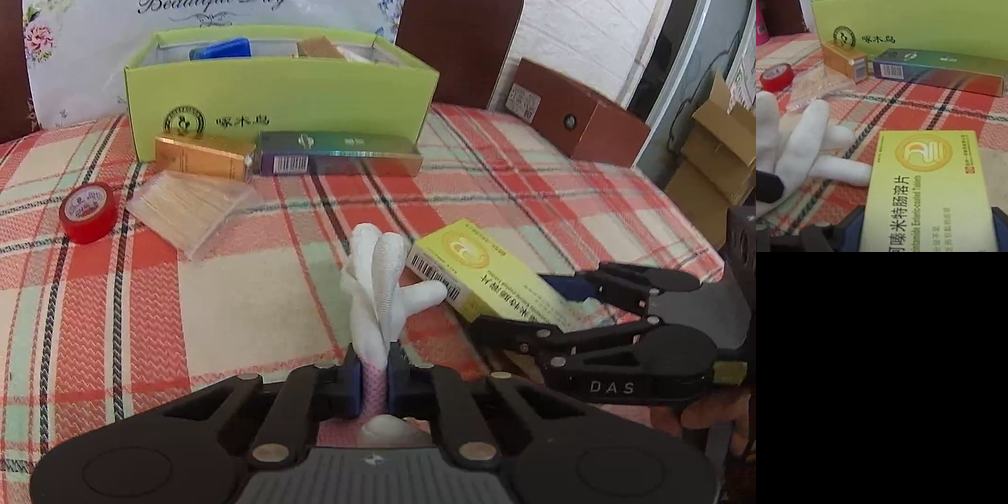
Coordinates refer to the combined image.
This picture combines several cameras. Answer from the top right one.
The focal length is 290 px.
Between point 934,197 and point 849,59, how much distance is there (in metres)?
0.212

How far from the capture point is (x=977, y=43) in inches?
11.01

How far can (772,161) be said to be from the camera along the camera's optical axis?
176 millimetres

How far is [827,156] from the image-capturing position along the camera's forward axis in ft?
0.640

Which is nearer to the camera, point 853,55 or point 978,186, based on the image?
point 978,186

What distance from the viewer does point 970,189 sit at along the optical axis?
0.436 feet

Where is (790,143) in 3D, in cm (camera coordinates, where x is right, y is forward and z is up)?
(-6.0, 18.3, -1.1)

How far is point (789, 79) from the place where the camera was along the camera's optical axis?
364mm

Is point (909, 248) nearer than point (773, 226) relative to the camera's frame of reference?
Yes

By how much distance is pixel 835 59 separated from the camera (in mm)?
333

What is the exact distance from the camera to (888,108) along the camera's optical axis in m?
0.270

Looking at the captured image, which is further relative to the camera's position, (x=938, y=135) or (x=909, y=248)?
(x=938, y=135)

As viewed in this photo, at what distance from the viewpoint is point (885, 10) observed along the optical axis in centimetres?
30.9

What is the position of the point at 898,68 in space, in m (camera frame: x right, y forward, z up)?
(0.017, 0.301, 0.061)

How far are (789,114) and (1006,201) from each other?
0.758ft

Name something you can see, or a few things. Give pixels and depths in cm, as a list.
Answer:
- flat yellow medicine box (926, 177): 14.3 cm

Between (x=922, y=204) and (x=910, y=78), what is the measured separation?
19.1 cm

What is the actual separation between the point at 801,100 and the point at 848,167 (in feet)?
0.473
